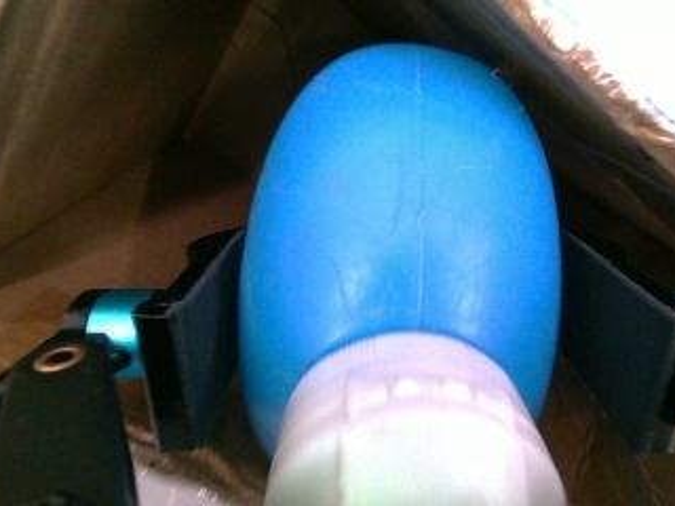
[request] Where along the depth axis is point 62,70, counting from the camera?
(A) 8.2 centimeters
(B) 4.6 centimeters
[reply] (A) 8.2 centimeters
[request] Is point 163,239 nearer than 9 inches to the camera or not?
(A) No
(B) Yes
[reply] (B) Yes
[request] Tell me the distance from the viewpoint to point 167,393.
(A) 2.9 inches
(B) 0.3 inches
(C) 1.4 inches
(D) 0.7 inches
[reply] (A) 2.9 inches
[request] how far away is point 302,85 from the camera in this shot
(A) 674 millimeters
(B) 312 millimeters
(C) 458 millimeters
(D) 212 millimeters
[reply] (D) 212 millimeters
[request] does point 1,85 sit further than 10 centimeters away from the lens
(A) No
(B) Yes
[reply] (A) No
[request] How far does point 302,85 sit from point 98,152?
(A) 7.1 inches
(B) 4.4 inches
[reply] (B) 4.4 inches
